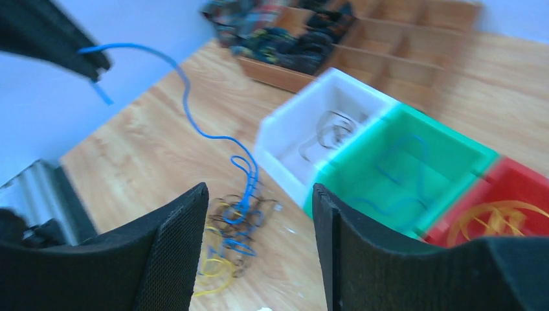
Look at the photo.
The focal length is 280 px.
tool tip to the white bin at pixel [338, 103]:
344 millimeters
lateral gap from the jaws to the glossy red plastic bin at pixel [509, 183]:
248 millimeters to the right
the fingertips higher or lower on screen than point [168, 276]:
higher
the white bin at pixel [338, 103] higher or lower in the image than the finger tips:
higher
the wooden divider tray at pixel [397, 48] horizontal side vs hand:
right
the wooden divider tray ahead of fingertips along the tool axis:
371 millimeters
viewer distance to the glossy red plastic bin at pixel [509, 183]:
281 millimeters
